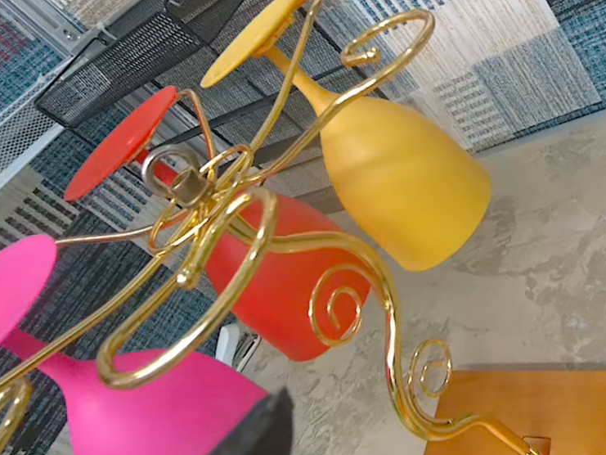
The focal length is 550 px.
> is the point at (515, 130) more distant from the lens than the point at (388, 142)
Yes or no?
yes
> Which is the more distant of the point at (392, 349) and the point at (553, 191)?
the point at (553, 191)
> In this picture, how far from the camera is the point at (518, 143)? Report lengths in cm. Round it.
66 centimetres
> I'm wondering how far the point at (447, 241) is from the point at (518, 143). Report lengths in cm. Round it.
39 centimetres
> How far back from the lens is the point at (447, 241)? Report lengths in cm. Round it.
34 centimetres
> Say the depth of the point at (567, 407). Report lengths in cm. Round it.
40 centimetres
